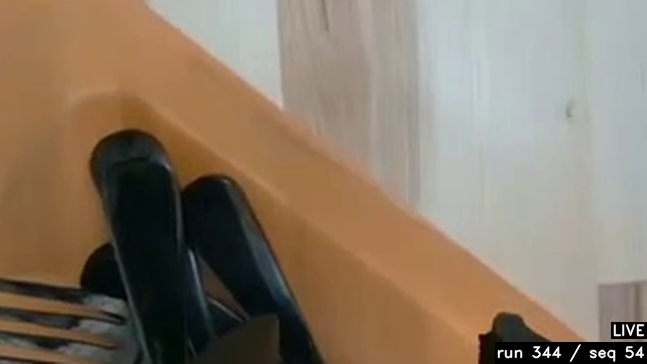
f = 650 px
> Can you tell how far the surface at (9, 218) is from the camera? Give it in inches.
6.8
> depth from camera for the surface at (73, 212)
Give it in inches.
6.8
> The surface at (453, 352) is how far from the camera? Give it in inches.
7.3
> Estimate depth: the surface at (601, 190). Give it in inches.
7.7
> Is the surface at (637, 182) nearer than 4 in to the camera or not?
Nope.
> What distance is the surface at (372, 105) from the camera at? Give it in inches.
7.4
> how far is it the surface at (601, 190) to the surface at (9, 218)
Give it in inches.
6.6
